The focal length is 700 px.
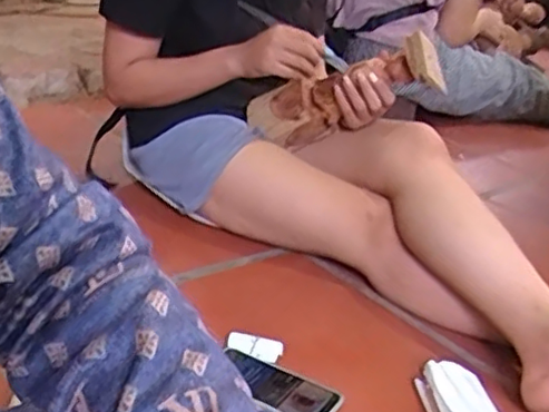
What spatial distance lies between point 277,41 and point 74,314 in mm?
807

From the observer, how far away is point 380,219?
1019mm

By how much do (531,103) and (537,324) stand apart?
1184mm

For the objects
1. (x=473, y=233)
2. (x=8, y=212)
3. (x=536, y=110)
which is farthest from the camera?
(x=536, y=110)

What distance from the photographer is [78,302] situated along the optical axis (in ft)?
0.96

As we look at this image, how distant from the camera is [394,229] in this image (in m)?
1.01

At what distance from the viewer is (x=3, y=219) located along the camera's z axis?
27.3 centimetres

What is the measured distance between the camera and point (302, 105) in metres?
1.10

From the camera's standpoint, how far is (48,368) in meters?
0.29

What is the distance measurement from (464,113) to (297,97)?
33.28 inches

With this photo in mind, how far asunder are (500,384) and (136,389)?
70.9 cm

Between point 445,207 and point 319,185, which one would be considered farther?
point 319,185

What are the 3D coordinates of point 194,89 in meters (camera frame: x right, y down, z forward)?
(-0.128, -0.183, 1.119)

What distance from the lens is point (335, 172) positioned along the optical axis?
43.47 inches

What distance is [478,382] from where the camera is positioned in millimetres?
838

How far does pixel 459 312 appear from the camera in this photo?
0.94m

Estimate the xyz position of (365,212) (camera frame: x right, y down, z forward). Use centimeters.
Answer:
(13.1, 1.0, 103.1)

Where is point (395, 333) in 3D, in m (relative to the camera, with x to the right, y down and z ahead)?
(0.165, 0.174, 0.962)

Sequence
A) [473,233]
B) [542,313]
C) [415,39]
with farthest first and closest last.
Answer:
1. [415,39]
2. [473,233]
3. [542,313]

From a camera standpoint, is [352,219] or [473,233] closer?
[473,233]

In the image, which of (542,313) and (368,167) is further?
(368,167)

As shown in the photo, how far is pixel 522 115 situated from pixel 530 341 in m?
1.18

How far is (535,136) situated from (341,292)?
3.182 feet
